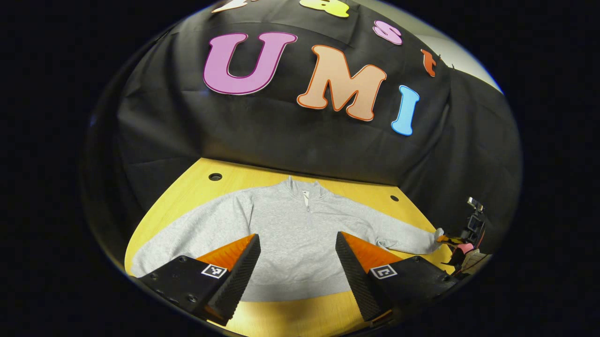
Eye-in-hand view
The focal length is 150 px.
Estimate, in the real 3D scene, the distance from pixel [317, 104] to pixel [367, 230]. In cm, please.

52 cm

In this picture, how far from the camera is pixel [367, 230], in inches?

17 in

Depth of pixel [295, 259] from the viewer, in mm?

303 mm

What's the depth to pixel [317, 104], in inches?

18 in

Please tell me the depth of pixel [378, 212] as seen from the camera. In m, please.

0.50 m

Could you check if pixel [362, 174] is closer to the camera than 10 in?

nope

